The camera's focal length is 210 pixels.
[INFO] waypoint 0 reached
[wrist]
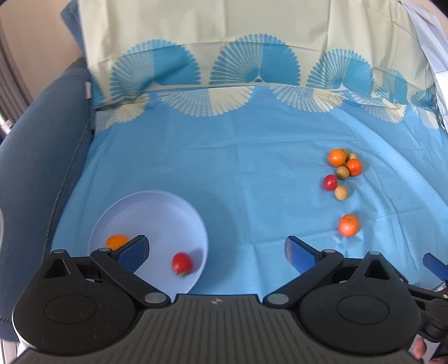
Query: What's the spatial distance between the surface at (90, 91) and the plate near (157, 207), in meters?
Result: 0.417
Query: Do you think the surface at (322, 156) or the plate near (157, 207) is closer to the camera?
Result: plate near (157, 207)
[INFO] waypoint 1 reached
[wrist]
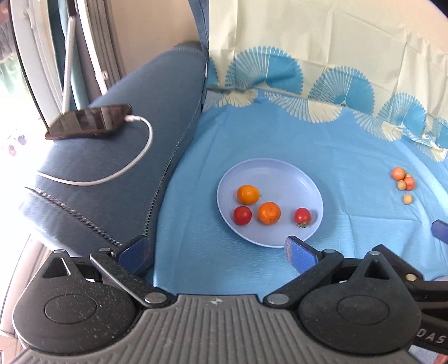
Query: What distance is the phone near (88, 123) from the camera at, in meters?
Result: 0.270
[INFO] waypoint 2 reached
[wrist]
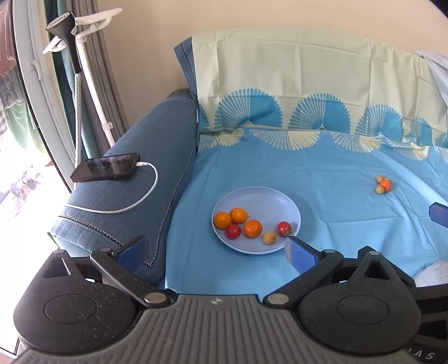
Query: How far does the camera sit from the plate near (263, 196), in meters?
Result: 0.512
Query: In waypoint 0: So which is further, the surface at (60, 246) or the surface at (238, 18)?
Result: surface at (238, 18)
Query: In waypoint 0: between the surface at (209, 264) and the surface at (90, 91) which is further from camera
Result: surface at (90, 91)
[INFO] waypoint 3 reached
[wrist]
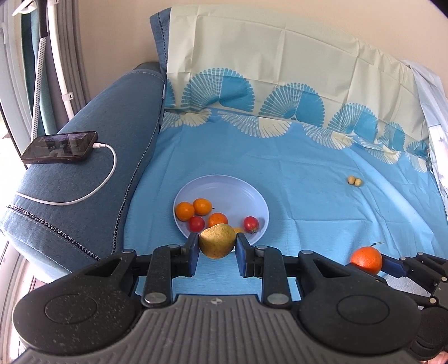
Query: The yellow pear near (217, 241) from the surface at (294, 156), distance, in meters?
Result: 0.554
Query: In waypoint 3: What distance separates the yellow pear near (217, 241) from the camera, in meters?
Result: 0.134
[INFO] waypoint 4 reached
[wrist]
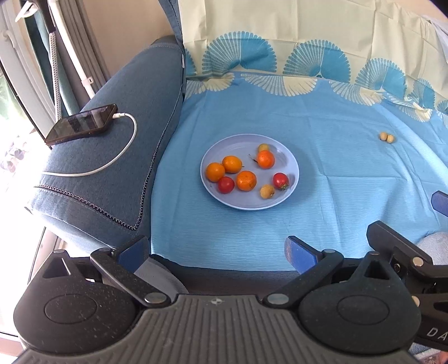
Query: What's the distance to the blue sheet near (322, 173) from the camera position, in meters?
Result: 0.411
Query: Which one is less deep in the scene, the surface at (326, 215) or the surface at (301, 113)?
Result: surface at (326, 215)
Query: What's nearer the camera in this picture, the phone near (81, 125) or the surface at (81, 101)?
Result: phone near (81, 125)
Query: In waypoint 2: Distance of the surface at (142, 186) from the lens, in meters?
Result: 0.382
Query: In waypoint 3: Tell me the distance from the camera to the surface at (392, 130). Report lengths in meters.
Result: 0.723
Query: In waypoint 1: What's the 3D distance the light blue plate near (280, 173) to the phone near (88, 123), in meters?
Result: 0.368
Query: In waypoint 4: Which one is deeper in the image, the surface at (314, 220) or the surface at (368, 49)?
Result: surface at (368, 49)
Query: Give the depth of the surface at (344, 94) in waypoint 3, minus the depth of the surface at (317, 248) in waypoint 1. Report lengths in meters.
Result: 0.345
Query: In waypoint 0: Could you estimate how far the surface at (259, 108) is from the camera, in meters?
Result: 0.495
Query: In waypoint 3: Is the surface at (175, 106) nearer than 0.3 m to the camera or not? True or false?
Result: false
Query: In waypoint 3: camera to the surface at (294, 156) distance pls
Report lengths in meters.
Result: 0.617
